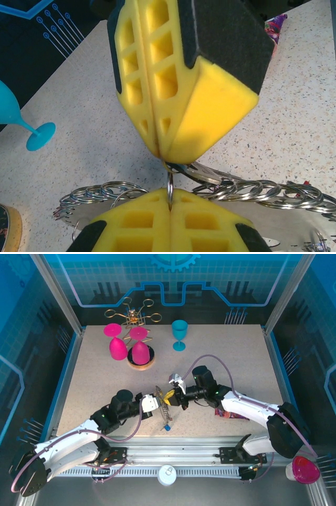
Depth estimate for point column 100, row 233, please. Use m. Leave out the unit.
Answer:
0.059
In this image, is the grey strip at column 265, row 219 over 0.3m away from the camera?
Answer:
No
does the small silver key at column 206, row 174 sit further than 0.2m away from the lens
Answer:
No
What's the camera depth reading for point column 188, row 118 in m? Leave out the unit.
Answer:
0.065
Which one is closer to the lens, point column 70, row 119 or point column 265, row 175, in this image?
Answer:
point column 265, row 175
Who is nearer to the camera, point column 121, row 162 or point column 302, row 100?
Answer:
point column 302, row 100
What is the depth value of point column 325, row 56 in m? Leave out the unit.
Answer:
0.301
What's the length of the vector from the grey strip at column 265, row 219 to the small silver key at column 206, row 174 in m? Leave out the unit.
Answer:
0.049
